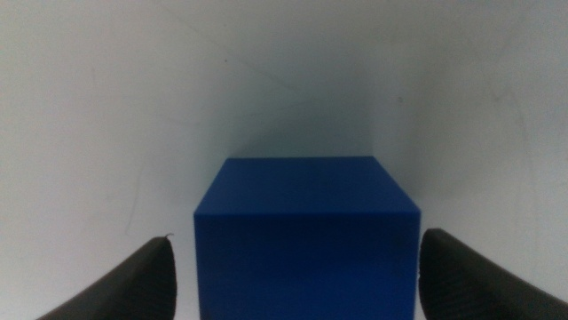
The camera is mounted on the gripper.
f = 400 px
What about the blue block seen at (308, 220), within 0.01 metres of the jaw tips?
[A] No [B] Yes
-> A
